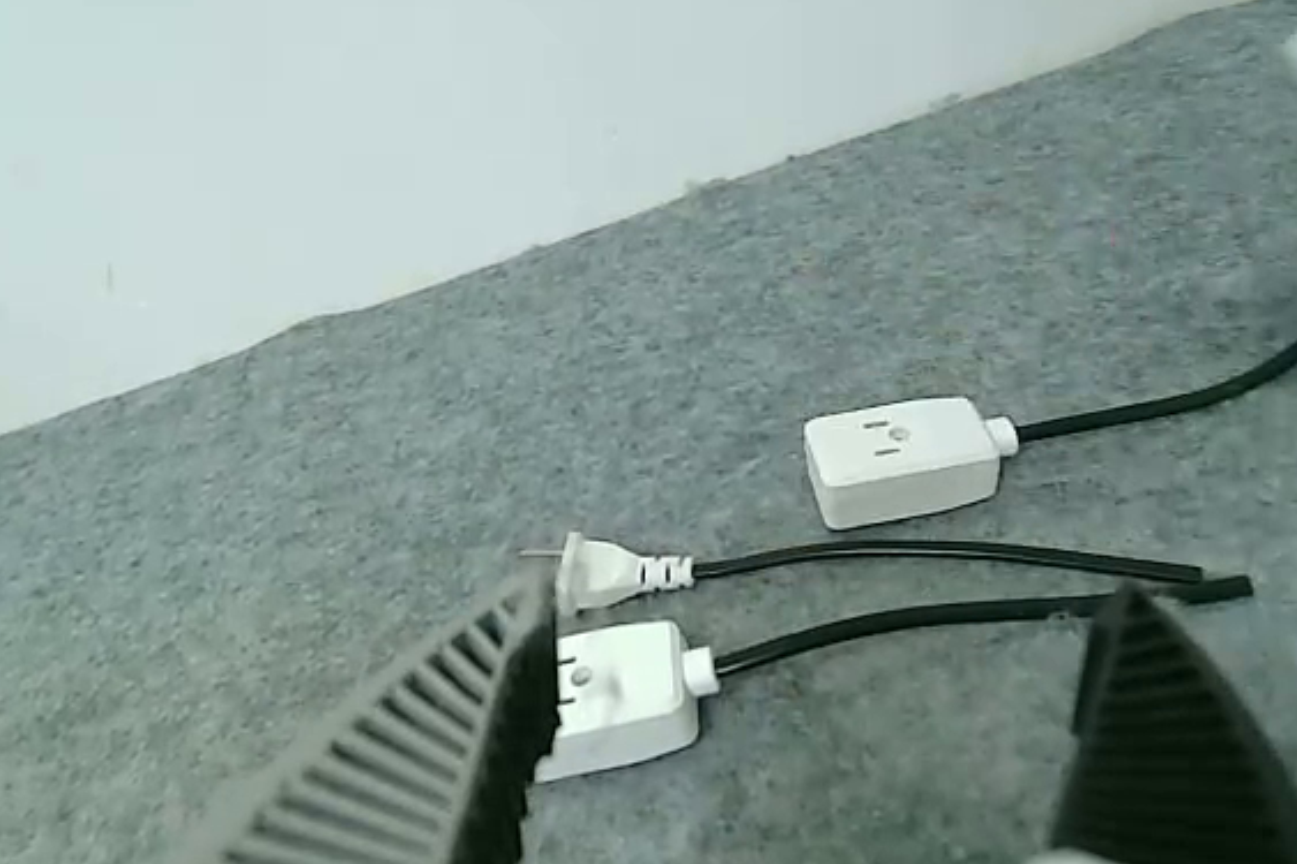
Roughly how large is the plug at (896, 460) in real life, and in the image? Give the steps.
Physical size ≈ 5.8 cm
Edge pixels: (809, 476), (1018, 440)
Apparent size = √((1018 - 809)² + (476 - 440)²) = 212 px
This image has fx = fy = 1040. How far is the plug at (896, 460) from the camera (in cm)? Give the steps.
Depth = focal length · physical size / apparent size = 1040 · 5.8 / 212 = 28.5 cm
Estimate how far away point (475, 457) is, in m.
0.366
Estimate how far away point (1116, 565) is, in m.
0.261
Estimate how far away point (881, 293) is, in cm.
37.7
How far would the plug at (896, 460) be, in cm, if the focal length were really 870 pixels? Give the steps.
Depth = focal length · physical size / apparent size = 870 · 5.8 / 212 = 23.8 cm
